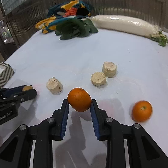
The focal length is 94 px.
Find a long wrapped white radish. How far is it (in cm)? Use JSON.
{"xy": [125, 26], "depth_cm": 28.4}
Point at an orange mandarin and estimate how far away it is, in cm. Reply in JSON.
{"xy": [79, 99], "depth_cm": 10.4}
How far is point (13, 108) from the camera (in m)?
0.09
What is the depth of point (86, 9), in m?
0.42
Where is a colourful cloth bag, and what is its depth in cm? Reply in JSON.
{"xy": [65, 12], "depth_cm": 44.6}
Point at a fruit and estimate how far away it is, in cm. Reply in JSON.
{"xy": [27, 87], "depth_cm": 16.6}
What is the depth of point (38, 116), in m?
0.14
